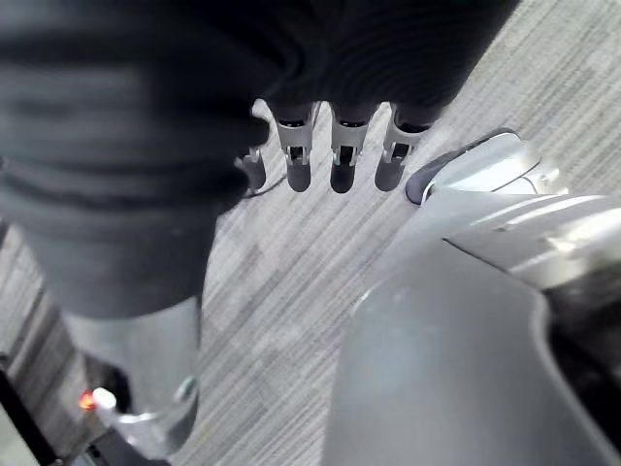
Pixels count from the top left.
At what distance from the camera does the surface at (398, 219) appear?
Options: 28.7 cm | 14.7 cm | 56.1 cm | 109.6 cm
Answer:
56.1 cm
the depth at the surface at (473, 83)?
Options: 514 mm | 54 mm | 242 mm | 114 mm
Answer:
514 mm
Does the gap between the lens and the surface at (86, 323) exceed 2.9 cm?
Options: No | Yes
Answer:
Yes
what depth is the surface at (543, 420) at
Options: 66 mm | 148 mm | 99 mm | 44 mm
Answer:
66 mm
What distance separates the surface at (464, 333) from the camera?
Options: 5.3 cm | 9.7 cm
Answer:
9.7 cm
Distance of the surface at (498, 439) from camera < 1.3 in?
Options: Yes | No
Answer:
No
